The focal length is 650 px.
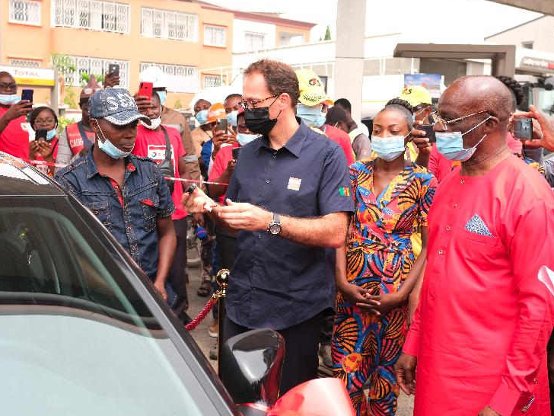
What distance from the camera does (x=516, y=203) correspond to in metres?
2.44

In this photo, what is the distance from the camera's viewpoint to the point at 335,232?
2947mm

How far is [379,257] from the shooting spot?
11.7 ft

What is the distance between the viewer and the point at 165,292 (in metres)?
3.62

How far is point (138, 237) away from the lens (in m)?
3.39

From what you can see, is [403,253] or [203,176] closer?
[403,253]

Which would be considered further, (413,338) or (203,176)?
(203,176)

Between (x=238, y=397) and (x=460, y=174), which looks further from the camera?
(x=460, y=174)

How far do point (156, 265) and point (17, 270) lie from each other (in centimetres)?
135

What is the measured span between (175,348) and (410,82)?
12.3 metres

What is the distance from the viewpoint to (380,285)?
11.7 ft

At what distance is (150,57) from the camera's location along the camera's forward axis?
42145 mm

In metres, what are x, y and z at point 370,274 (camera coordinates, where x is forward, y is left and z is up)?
(3.55, -0.51, -0.36)

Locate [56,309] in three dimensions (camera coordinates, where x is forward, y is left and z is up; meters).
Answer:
(2.06, 0.71, -0.33)

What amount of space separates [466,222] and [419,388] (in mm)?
742

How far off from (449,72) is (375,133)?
17.2 metres

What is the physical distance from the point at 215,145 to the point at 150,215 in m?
1.95

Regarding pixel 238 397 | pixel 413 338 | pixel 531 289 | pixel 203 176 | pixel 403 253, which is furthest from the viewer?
pixel 203 176

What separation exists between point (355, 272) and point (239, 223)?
1.17 metres

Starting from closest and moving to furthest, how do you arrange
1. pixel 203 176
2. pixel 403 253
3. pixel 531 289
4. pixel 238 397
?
pixel 238 397 → pixel 531 289 → pixel 403 253 → pixel 203 176

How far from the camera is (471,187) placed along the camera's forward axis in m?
2.62

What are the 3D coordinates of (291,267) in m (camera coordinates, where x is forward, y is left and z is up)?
(3.06, -0.07, -0.28)

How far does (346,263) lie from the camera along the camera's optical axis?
3640 mm
